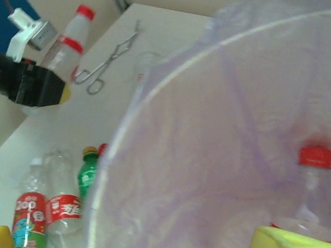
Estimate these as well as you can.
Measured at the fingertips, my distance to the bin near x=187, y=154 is 17.6cm.
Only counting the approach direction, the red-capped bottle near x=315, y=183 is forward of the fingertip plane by 16.4cm.
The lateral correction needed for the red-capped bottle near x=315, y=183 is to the right.
